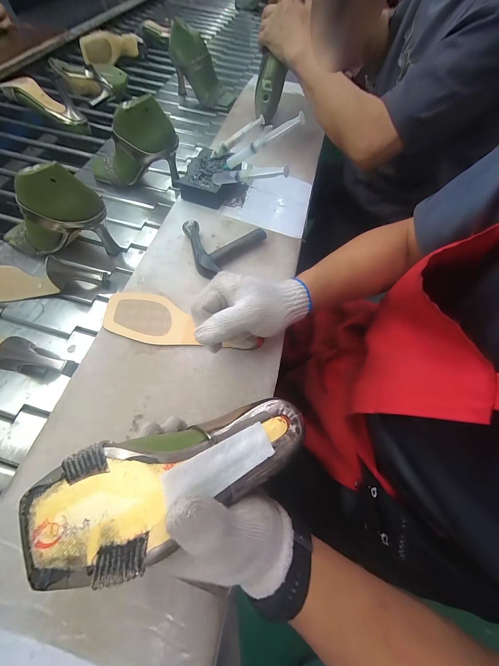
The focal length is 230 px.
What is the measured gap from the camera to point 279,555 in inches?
7.37

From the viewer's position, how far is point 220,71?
86.6 centimetres

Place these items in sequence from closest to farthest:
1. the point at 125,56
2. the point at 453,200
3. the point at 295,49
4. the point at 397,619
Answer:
the point at 397,619 → the point at 453,200 → the point at 295,49 → the point at 125,56

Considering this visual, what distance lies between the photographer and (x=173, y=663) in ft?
0.644

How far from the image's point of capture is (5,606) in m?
0.201

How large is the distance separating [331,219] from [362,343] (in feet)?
1.747

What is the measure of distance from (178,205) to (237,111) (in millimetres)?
389

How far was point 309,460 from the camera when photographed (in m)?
0.398

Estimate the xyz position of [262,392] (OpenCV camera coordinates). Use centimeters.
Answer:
(1.7, 7.9, 30.8)

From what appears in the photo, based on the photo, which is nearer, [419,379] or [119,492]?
[119,492]

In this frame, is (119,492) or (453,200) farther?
(453,200)

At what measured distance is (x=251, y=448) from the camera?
19.3 centimetres

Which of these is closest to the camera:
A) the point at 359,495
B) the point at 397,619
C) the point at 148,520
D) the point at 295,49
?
the point at 148,520

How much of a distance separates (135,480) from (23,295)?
1.384 ft

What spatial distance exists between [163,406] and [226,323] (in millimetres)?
142

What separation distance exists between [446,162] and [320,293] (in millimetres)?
530

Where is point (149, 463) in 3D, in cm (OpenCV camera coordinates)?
(-7.0, 9.0, 15.9)

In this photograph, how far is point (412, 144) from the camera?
452 millimetres

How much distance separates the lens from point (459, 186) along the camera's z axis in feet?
0.879

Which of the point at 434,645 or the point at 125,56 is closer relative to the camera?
the point at 434,645

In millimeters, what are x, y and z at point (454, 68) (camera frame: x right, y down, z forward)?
(321, -415, 367)

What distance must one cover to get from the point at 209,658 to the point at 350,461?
0.857ft

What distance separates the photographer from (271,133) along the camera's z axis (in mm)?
356
